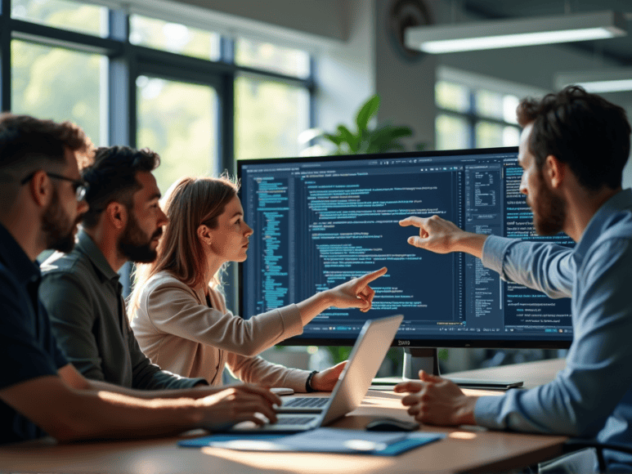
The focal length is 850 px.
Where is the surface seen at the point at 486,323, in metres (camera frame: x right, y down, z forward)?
(0.44, 0.23, 2.21)

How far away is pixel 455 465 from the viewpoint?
132cm

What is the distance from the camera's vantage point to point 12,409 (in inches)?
59.5

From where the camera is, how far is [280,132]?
6343 millimetres

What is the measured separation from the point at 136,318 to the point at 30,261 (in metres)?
0.74

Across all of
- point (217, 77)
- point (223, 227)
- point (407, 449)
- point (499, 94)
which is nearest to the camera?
point (407, 449)

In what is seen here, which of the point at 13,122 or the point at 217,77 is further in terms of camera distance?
the point at 217,77

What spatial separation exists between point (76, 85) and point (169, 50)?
30.8 inches

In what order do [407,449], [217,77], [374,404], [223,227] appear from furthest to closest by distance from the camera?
[217,77] → [223,227] → [374,404] → [407,449]

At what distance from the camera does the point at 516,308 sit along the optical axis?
86.0 inches

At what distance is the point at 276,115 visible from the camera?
6331mm

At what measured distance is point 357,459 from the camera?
1367 mm

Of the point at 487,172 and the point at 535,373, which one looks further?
the point at 535,373

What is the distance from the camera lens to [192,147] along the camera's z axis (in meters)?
5.57

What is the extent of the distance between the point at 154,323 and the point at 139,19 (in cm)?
334

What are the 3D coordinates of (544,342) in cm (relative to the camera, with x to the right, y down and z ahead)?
(58, 27, 215)

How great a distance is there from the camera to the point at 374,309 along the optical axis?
229cm

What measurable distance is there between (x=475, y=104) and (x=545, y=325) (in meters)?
7.13

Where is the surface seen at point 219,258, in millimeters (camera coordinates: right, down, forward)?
(-276, 62, 2426)

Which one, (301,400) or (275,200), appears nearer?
(301,400)

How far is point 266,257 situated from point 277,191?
0.19 m

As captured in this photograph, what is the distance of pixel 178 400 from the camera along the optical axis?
5.19ft

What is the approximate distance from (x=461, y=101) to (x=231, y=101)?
366 cm
